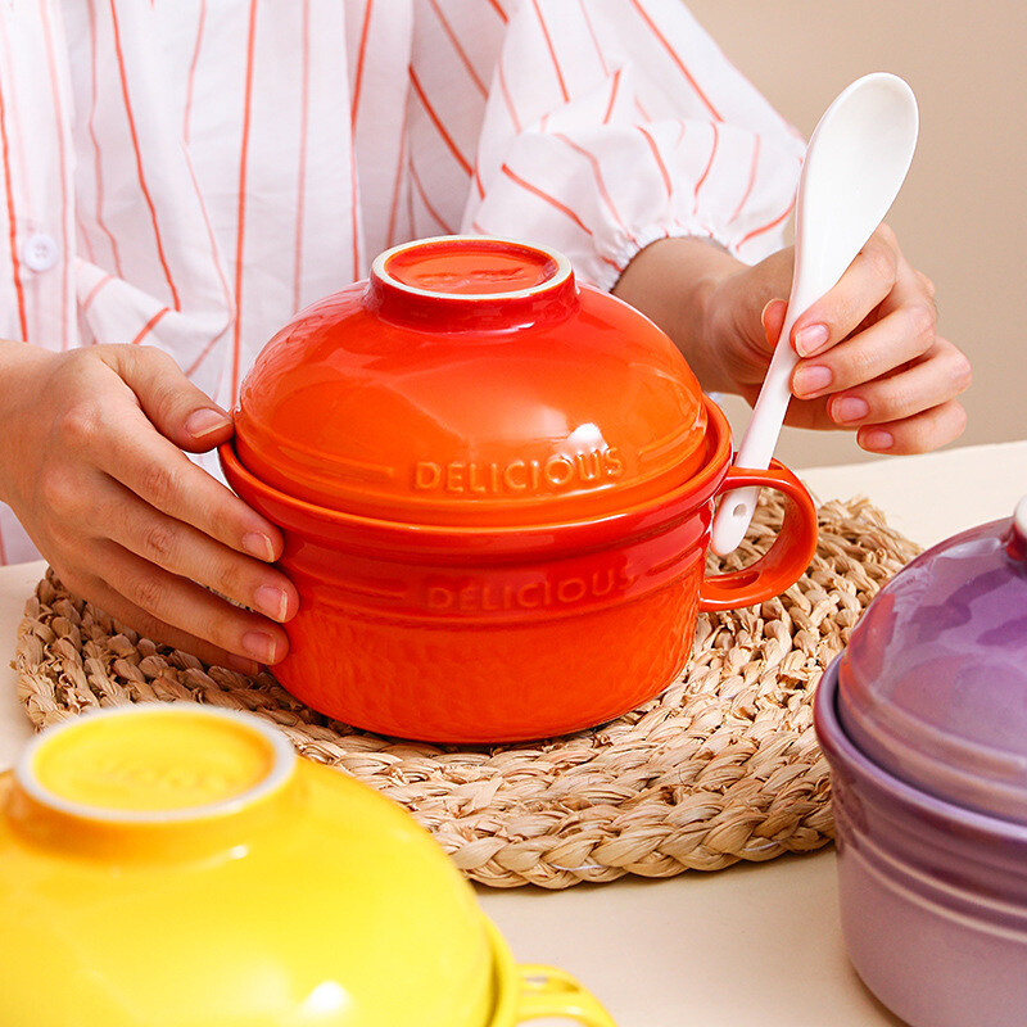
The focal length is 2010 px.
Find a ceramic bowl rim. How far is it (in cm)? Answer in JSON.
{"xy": [511, 533], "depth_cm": 53.6}
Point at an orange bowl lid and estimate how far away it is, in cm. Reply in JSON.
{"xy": [470, 394], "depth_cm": 54.6}
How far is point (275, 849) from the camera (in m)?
0.40
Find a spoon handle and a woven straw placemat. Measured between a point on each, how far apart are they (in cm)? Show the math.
Spoon handle: pixel (761, 434), depth ≈ 62.3 cm
Woven straw placemat: pixel (587, 781), depth ≈ 56.6 cm
Gap across the image ≈ 11.5 cm
Depth gap = 62.3 − 56.6 = 5.7 cm
Total distance = √(gap across the image² + depth gap²) = √(11.5² + 5.7²) = 12.8 cm
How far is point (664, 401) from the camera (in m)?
0.57
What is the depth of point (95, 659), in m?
0.64
